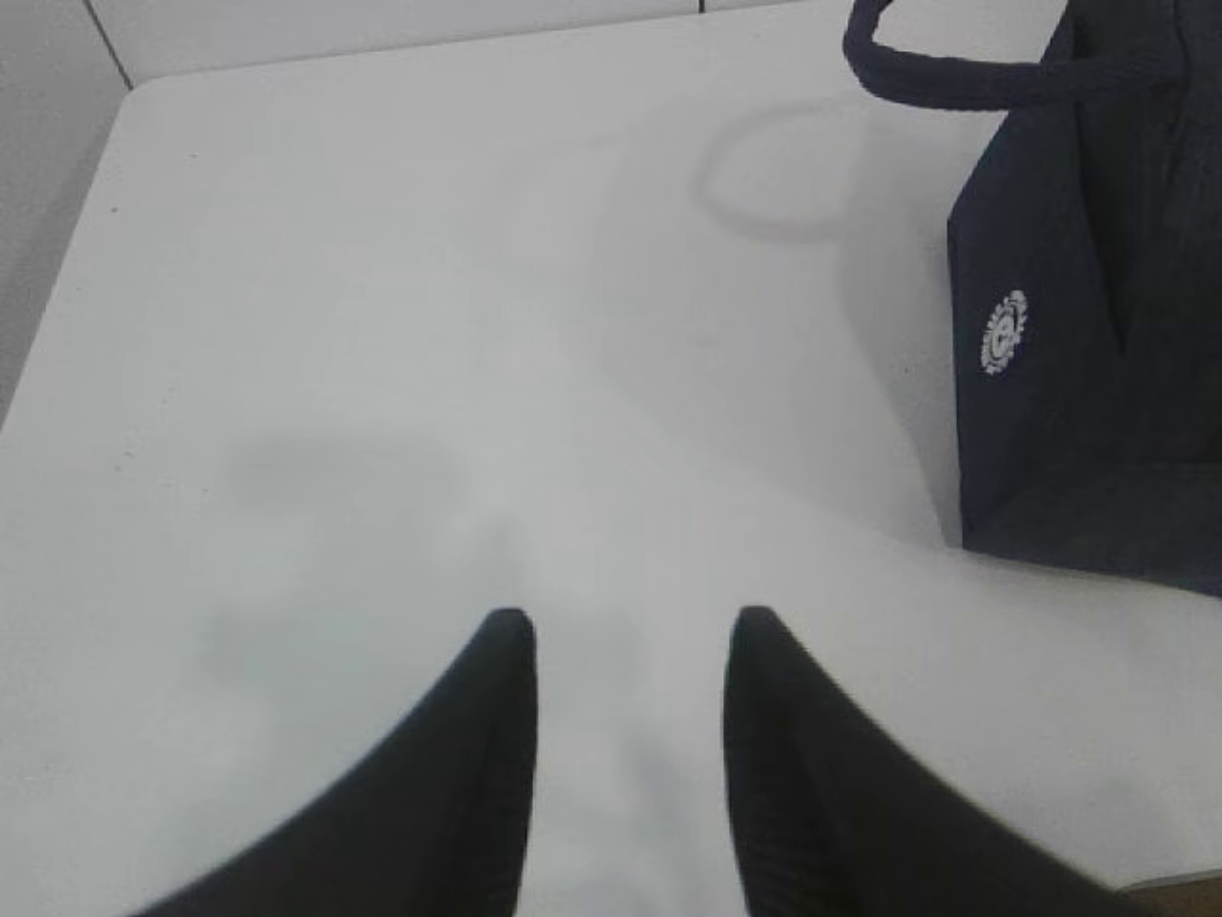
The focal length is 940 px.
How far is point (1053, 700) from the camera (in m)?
0.357
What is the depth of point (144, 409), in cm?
46.8
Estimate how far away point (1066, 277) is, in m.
0.320
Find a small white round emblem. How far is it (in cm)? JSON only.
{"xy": [1003, 333], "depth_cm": 37.0}
